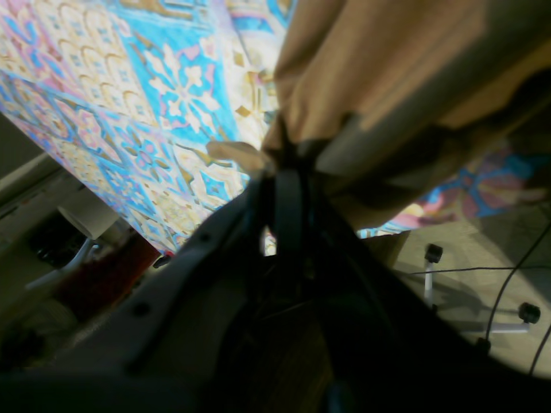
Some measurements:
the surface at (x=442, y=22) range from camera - 90 mm.
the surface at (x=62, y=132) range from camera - 409 mm.
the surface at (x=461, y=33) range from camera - 87 mm.
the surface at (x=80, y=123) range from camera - 356 mm.
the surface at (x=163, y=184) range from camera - 347 mm.
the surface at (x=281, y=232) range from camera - 94 mm.
